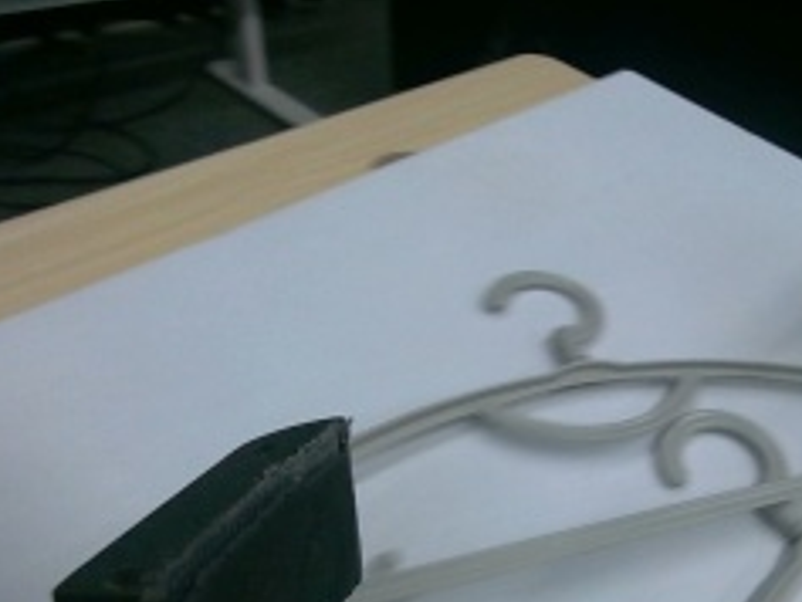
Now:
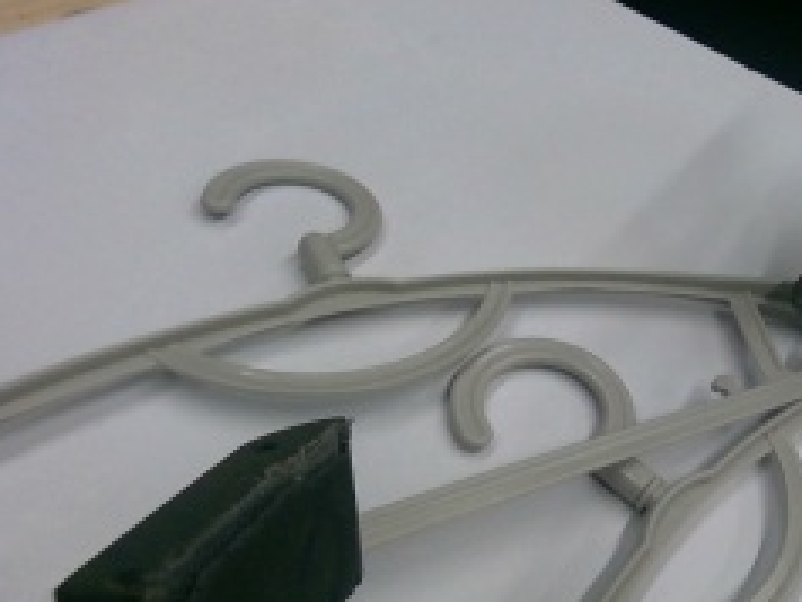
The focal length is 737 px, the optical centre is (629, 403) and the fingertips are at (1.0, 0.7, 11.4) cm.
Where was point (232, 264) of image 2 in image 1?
[507, 345]
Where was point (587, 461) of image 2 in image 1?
[753, 500]
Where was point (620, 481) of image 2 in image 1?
[779, 518]
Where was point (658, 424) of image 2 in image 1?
out of view
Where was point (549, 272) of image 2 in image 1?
[727, 362]
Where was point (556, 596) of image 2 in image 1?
[730, 597]
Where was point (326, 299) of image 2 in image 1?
[574, 373]
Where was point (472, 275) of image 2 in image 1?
[672, 362]
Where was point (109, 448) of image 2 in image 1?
[442, 466]
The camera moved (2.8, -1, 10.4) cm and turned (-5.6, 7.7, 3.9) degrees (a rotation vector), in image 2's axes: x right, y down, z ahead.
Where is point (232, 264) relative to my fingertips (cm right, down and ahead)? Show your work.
Match in image 1: (507, 345)
Lens distortion: small
With the camera's turn undone = (507, 345) rotated by (5.6, -7.7, -3.9) degrees = (394, 281)
Disparity in x = 394 - 232 = 162 px
Pixels from centre = 394 - 629 = -235 px
Depth = (focal length × move right - pixels from centre × move ahead) / disparity = (737 × 2.8 - (-235) × 10.4) / 162 = (2063.6 - (-2444)) / 162 = 4507.6 / 162 = 27.8 cm
Right of the camera = (x - centre x) × depth / focal length = (232 - 629) × 27.8 / 737 = -15.0 cm
Down from the camera = (y - centre y) × depth / focal length = (264 - 403) × 27.8 / 737 = -5.2 cm
From the fingertips = (right, down, depth) - fingertips = (-15.0, -5.2, 27.8) - (1.0, 0.7, 11.4) = (-16.0, -5.9, 16.4) cm
Would the fingertips close on that exact spot? no
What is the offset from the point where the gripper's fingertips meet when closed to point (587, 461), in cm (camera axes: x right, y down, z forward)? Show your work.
Match in image 1: (753, 500)
Lens distortion: small
With the camera's turn undone = (753, 500) rotated by (5.6, -7.7, -3.9) degrees = (656, 421)
Disparity in x = 656 - 587 = 69 px
Pixels from centre = 656 - 629 = 27 px
Depth = (focal length × move right - pixels from centre × move ahead) / disparity = (737 × 2.8 - 27 × 10.4) / 69 = (2063.6 - 280.8) / 69 = 1782.8 / 69 = 25.8 cm
Right of the camera = (x - centre x) × depth / focal length = (587 - 629) × 25.8 / 737 = -1.5 cm
Down from the camera = (y - centre y) × depth / focal length = (461 - 403) × 25.8 / 737 = 2.0 cm
From the fingertips = (right, down, depth) - fingertips = (-1.5, 2.0, 25.8) - (1.0, 0.7, 11.4) = (-2.5, 1.3, 14.4) cm
Would the fingertips close on that exact spot? no
